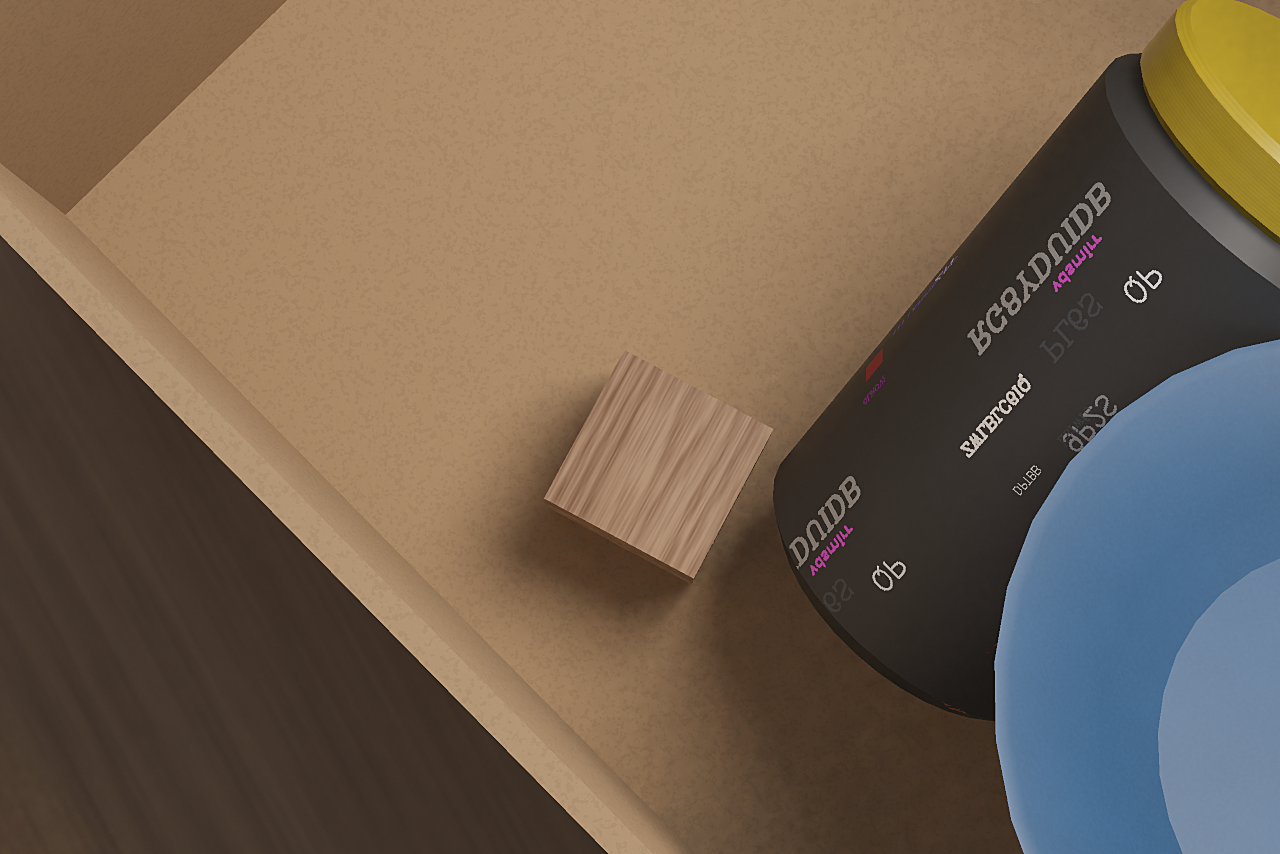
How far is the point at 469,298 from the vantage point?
0.678 m

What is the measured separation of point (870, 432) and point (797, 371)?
0.079m

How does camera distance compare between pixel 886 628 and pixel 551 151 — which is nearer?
pixel 886 628

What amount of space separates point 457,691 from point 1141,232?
0.523 feet

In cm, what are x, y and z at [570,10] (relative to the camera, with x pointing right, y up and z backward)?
(-1.6, 9.8, -68.3)

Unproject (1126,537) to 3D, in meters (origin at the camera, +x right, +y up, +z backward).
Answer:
(0.090, -0.020, -0.532)

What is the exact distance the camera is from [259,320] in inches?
26.67

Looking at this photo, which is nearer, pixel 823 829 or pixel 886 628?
pixel 886 628

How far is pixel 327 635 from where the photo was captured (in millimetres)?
674

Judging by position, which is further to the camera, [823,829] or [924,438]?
[823,829]

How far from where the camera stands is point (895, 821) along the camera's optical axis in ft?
2.186

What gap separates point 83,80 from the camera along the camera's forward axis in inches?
24.10

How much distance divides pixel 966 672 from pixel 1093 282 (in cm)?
9.1

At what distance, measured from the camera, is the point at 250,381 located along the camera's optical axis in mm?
676

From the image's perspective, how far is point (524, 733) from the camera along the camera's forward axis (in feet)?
1.648

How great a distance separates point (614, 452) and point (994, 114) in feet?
0.417

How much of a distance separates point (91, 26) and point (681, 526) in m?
0.166

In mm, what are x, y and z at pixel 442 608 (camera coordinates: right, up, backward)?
(-42, -39, -618)

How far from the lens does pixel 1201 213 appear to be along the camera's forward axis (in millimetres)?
545

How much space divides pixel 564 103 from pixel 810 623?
0.135 metres

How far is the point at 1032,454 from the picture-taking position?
0.572m
